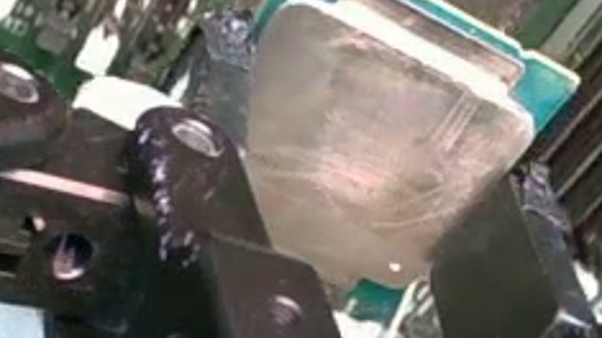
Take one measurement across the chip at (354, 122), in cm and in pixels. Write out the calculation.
Real span ≈ 3.9 cm
Endpoints: (251, 64), (478, 193)
Apparent span = √((478 − 251)² + (193 − 64)²) = 261 px
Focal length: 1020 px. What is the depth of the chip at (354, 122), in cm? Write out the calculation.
Distance from the camera = focal length × real span / apparent span = 1020 × 3.9 / 261 = 15.2 cm
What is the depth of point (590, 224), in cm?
26.6
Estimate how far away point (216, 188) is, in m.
0.106
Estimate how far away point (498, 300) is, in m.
0.136
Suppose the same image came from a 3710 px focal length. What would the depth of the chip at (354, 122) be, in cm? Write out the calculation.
Distance from the camera = focal length × real span / apparent span = 3710 × 3.9 / 261 = 55.4 cm
